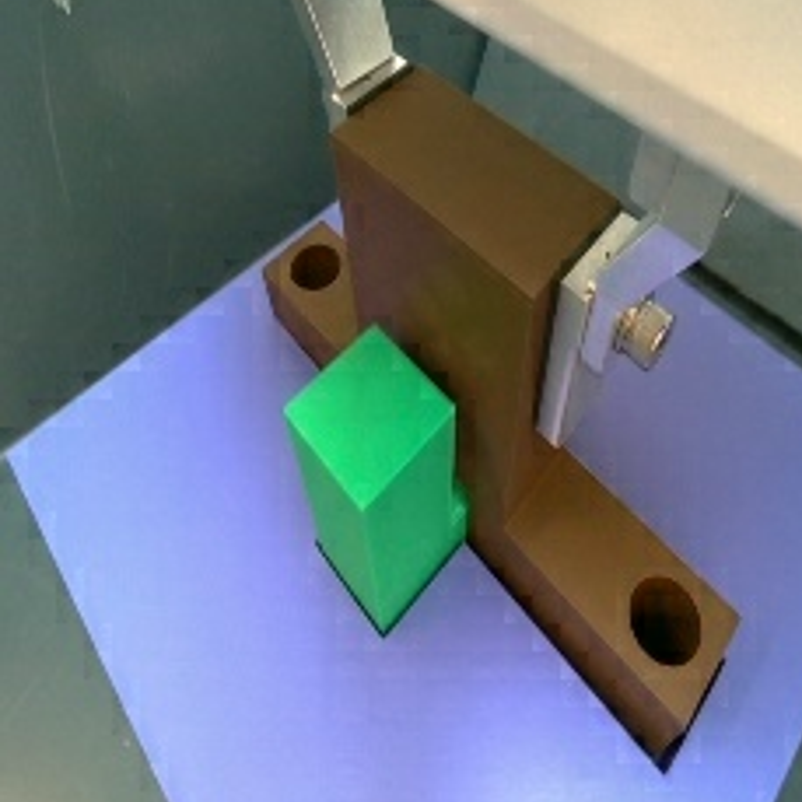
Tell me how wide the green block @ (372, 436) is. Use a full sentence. The breadth of the green block @ (372, 436) is about 6.3 cm.
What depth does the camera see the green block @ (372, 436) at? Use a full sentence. Along the camera's viewing axis, the green block @ (372, 436) is 12.8 cm out.
